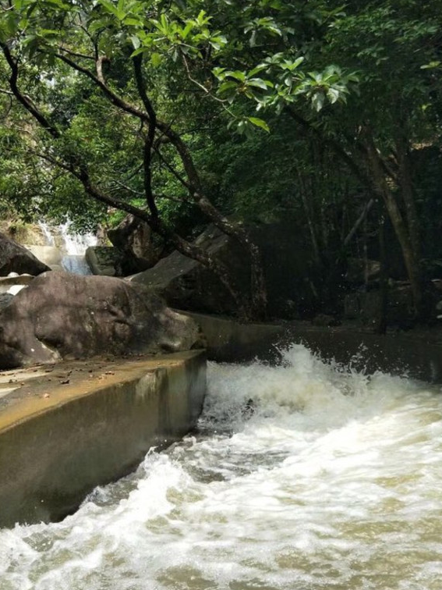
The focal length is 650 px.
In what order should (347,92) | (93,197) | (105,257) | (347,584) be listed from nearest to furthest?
(347,584), (347,92), (93,197), (105,257)

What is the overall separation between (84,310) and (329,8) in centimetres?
413

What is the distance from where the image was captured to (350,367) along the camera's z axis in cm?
728

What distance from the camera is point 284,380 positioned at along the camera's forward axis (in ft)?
23.0

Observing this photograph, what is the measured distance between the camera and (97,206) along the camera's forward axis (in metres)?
8.12

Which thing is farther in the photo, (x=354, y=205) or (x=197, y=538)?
(x=354, y=205)

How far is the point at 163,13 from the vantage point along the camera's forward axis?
543 cm

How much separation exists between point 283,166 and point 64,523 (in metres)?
5.73

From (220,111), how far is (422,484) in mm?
6014

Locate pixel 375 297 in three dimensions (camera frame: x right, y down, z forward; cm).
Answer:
(205, 3, 881)

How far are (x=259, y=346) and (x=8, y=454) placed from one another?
461 centimetres

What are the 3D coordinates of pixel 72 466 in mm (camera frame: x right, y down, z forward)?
(-929, 1064, 4073)

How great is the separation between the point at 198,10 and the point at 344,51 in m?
1.59

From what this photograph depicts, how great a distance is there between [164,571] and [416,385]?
417 cm

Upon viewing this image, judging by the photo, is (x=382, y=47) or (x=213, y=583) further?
(x=382, y=47)

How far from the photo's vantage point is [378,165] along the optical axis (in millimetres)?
7603

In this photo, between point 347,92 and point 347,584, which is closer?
point 347,584

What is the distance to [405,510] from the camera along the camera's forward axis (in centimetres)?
376

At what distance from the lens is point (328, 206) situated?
9.91 meters

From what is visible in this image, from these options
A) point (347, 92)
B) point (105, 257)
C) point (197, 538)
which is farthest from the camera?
point (105, 257)

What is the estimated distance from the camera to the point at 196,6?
6430 mm

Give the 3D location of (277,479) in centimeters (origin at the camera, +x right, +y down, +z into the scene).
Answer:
(38, 126, 454)

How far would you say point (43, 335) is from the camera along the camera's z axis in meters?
5.99
